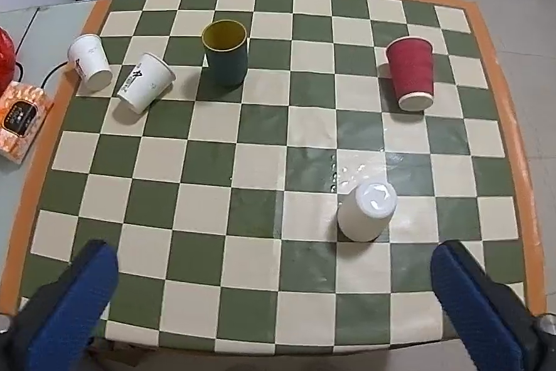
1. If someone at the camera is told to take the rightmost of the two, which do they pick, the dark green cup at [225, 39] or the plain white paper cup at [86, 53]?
the dark green cup
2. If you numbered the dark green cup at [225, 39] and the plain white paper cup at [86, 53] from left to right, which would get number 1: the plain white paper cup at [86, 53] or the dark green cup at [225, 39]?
the plain white paper cup
